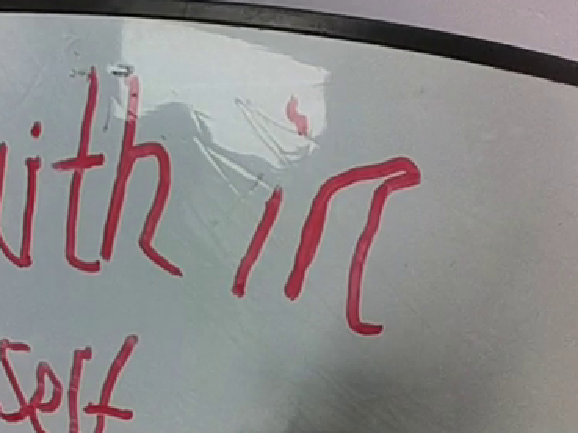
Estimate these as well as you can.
Seen from the camera, the spot at column 259, row 40 lies at a depth of 11.5 centimeters.
From where the picture was taken, the spot at column 141, row 113 is about 12.2 centimeters away.
The range from the camera to the spot at column 240, row 314 is 12.8 centimeters.
